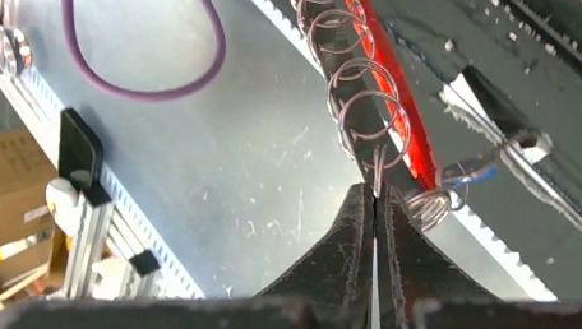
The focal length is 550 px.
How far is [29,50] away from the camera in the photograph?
75.4 centimetres

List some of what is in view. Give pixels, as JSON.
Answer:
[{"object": "silvery coiled cord", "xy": [318, 4]}, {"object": "keyring", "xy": [375, 69]}]

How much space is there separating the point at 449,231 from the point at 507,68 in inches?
4.78

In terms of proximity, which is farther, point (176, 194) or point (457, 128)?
point (176, 194)

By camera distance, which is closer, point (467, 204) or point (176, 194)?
point (467, 204)

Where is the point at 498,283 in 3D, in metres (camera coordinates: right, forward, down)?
(0.137, 0.350, 0.079)

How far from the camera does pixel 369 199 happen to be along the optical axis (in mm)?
134

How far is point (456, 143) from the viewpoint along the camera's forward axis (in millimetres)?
332

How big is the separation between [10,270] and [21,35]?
254.8 centimetres

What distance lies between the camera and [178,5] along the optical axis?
500 millimetres

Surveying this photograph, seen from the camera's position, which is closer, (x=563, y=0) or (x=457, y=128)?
(x=563, y=0)

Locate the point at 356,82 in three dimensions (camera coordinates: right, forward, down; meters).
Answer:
(0.017, 0.139, -0.021)

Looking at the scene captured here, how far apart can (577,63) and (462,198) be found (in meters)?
0.112

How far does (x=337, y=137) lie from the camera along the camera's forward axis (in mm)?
409

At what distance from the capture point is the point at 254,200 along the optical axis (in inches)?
20.05

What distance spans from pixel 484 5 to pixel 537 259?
0.510ft

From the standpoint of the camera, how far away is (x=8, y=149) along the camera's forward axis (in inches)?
112.71

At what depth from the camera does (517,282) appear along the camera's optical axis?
338mm
